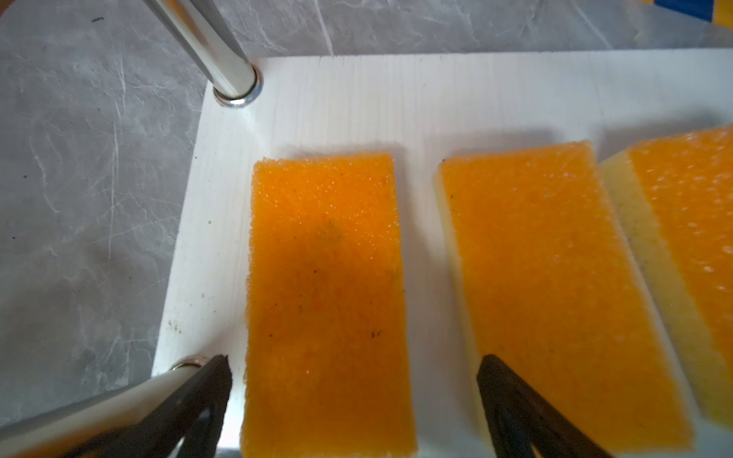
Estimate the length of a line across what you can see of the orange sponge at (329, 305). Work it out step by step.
Real size ~ 6.7 cm
Endpoints: (247, 306), (404, 305)
Apparent size = sqrt((404 - 247)**2 + (306 - 305)**2) = 157 px
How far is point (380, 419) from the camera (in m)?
0.099
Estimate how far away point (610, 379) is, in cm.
10.1
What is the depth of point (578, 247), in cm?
11.1
